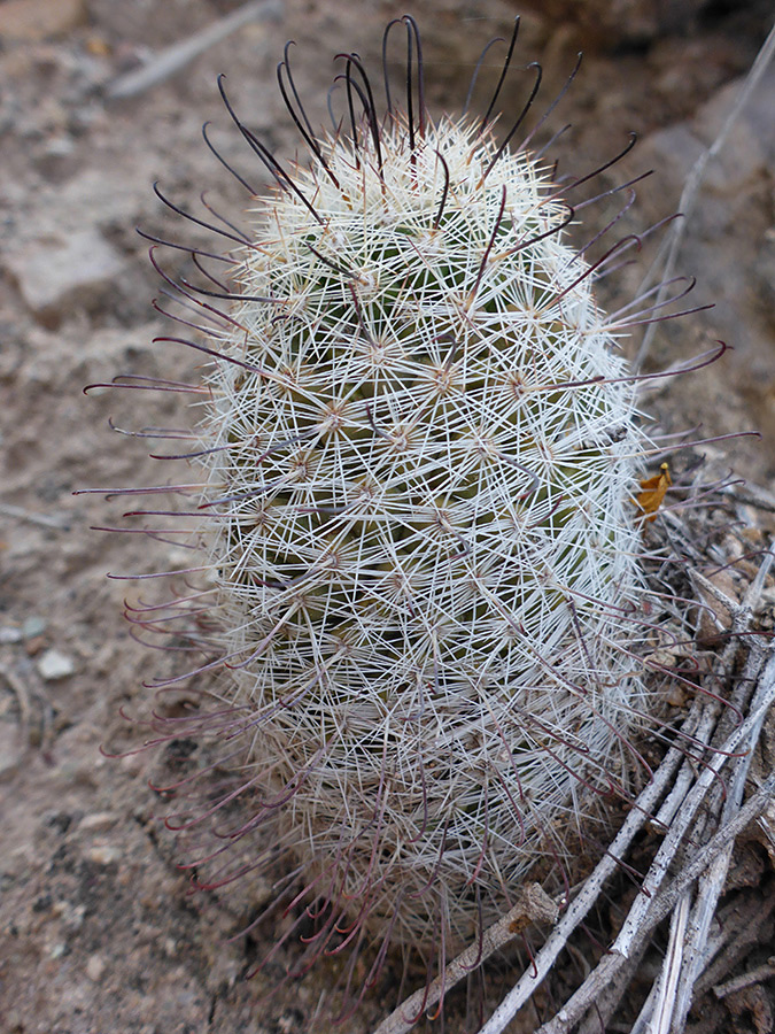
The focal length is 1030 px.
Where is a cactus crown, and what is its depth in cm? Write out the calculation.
Pixel: (412, 527)
Edges: (405, 17), (419, 948)
Span in pixels = √((419 - 405)² + (948 - 17)²) = 931 px
Physical span ≈ 10.0 cm
Distance from the camera = focal length · physical span / span in pixels = 1030 · 10.0 / 931 = 11.1 cm
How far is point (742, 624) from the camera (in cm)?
12.4
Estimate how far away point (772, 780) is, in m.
0.112
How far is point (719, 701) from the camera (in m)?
0.121
